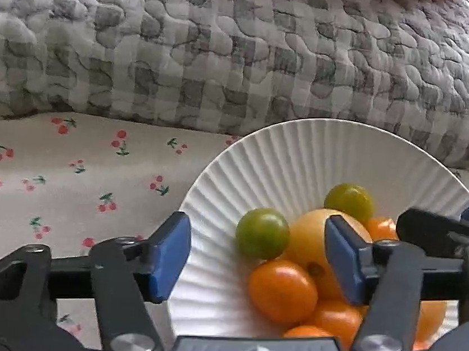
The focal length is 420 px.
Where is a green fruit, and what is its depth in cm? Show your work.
Position in the image: (262, 233)
Edges: (235, 233), (288, 233)
Apparent size = 288 - 235 = 53 px
Actual size ≈ 2.7 cm
Depth = focal length * actual size / apparent size = 420 * 2.7 / 53 = 21.4 cm
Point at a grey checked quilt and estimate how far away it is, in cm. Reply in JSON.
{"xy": [24, 12], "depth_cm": 23.3}
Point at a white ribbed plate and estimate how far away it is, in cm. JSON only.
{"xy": [284, 167], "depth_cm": 25.0}
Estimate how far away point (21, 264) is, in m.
0.084
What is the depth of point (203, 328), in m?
0.176
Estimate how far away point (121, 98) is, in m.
0.265
